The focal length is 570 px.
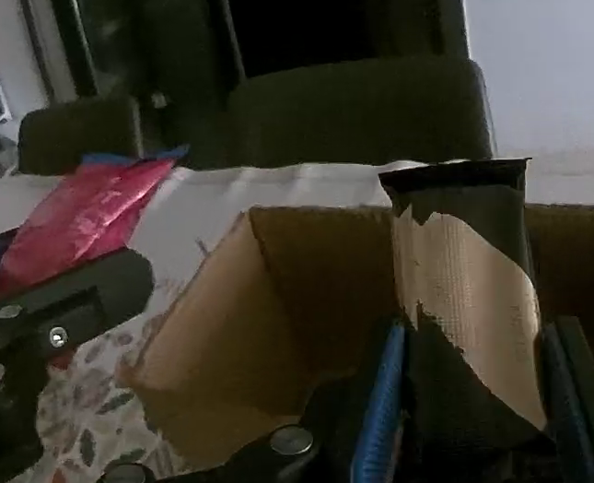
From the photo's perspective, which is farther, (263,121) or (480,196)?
(263,121)

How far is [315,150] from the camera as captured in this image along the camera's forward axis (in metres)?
0.754

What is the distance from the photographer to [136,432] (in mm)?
433

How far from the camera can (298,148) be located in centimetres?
76.3

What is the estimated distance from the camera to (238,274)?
342mm

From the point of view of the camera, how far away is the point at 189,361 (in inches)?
11.52

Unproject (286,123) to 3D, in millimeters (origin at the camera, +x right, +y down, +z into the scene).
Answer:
(-17, -156, 762)

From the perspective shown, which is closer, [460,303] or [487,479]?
[487,479]

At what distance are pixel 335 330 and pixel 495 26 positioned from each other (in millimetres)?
1110

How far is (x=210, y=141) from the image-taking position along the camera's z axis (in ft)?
6.344

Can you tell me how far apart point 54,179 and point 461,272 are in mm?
1000

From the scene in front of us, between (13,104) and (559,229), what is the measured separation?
2.295 metres

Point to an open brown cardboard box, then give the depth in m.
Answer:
(281, 312), 0.385 m

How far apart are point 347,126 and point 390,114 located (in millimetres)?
61

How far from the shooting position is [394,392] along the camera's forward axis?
101 millimetres

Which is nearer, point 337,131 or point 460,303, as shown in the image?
point 460,303

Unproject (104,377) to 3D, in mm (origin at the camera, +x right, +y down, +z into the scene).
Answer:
(-185, 125, 500)

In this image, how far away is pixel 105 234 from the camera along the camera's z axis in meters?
0.160
